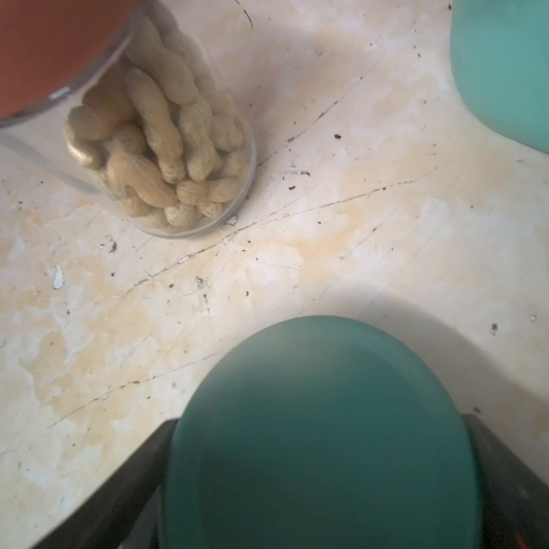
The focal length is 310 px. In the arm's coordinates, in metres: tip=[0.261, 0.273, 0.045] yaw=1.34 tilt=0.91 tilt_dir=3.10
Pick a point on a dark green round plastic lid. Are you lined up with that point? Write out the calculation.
Dark green round plastic lid: pixel (375, 458)
Going straight down, the gripper lands at: (336, 439)
Offset right in the image ≈ 0.019 m
Offset up in the image ≈ -0.002 m
Image right, in the arm's axes = (cos(yaw), sin(yaw)) = (cos(1.34), sin(1.34)) = (0.229, 0.973)
Image up, in the arm's axes = (-sin(yaw), cos(yaw)) = (-0.973, 0.229)
Move = offset right × image right + offset up × image up = 0.019 × (0.229, 0.973) + (-0.002) × (-0.973, 0.229) = (0.006, 0.018) m
New position = tip + move = (0.261, 0.273) + (0.006, 0.018) = (0.267, 0.291) m
Length of the move = √(0.006² + 0.018²) = 0.019 m
Lined up (within 0.02 m)? 0.019 < 0.02, so yes
